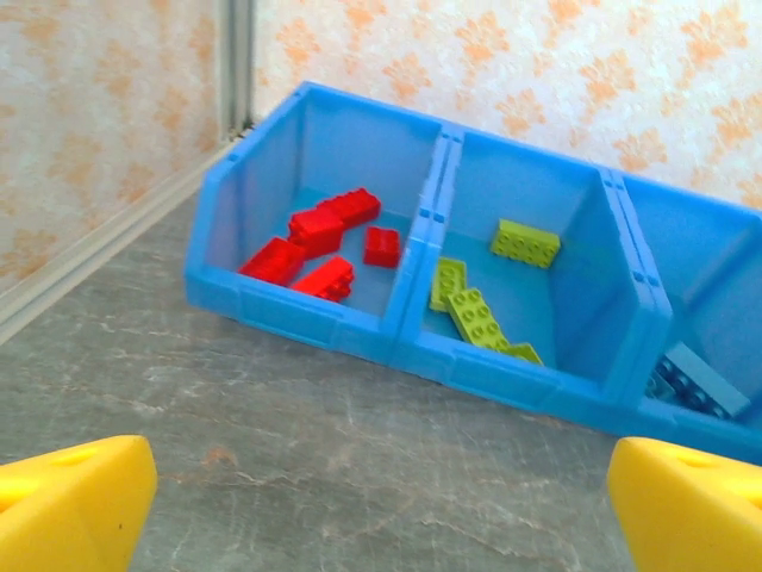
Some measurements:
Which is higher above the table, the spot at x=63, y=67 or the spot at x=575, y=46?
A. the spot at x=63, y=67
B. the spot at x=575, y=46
B

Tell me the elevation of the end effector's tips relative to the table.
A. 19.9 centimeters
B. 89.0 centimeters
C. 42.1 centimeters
A

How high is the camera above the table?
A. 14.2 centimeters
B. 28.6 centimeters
B

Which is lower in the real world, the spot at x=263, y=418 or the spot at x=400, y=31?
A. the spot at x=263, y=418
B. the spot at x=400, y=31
A

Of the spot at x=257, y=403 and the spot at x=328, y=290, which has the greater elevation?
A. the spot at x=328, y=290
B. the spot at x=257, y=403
A

